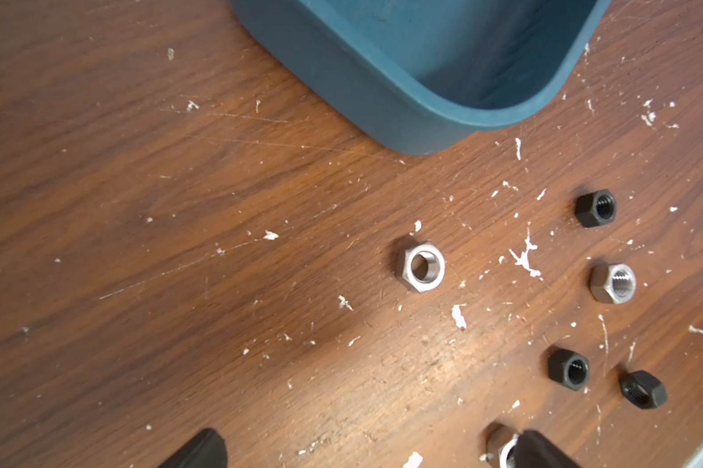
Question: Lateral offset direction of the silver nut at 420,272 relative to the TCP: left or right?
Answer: right

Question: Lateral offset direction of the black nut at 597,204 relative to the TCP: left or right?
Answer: right

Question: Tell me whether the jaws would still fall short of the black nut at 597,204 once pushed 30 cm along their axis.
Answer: No.

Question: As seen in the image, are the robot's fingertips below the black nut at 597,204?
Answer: Yes.

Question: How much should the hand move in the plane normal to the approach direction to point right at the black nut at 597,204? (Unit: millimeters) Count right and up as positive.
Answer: [153, 31]

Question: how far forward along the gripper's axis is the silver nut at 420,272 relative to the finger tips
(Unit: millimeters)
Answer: 89

